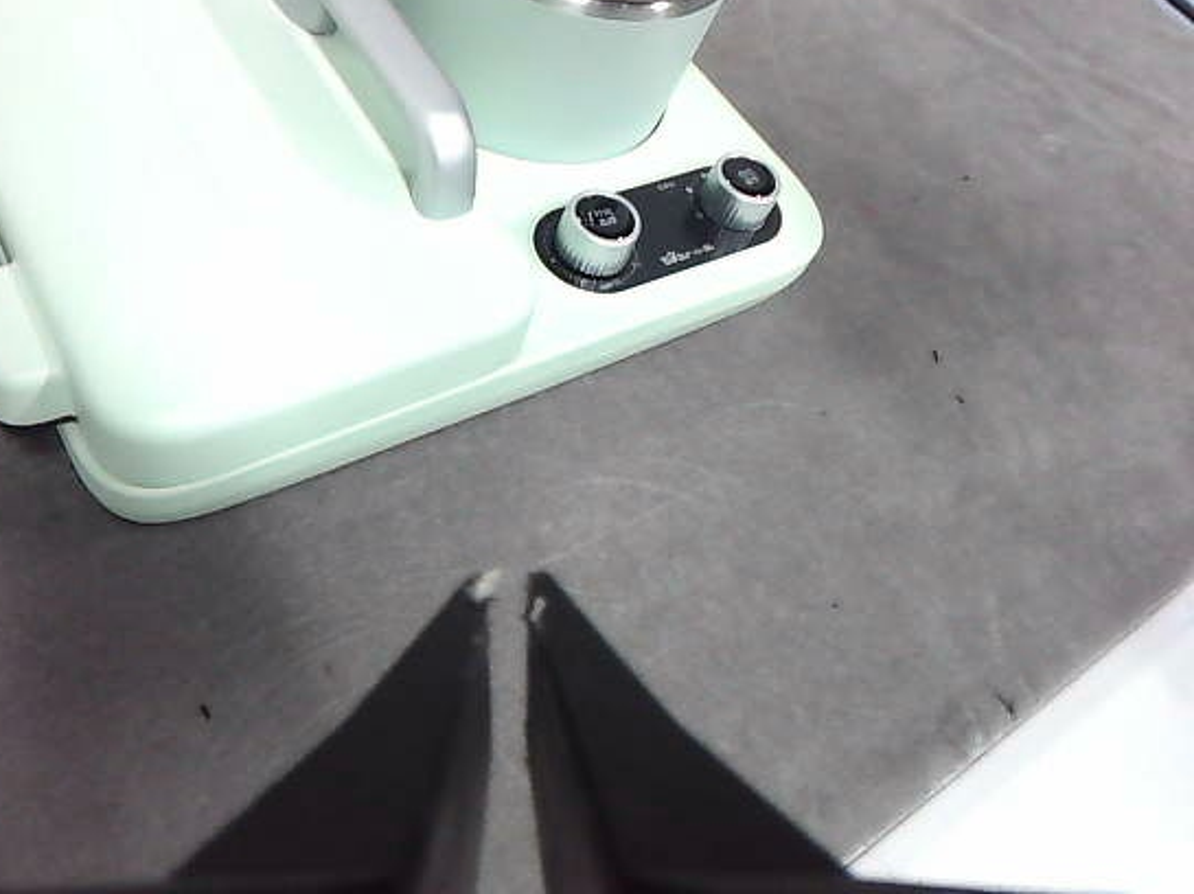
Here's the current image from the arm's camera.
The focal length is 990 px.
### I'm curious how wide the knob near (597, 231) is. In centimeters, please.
3.2cm

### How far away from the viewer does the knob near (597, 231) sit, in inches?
16.6in

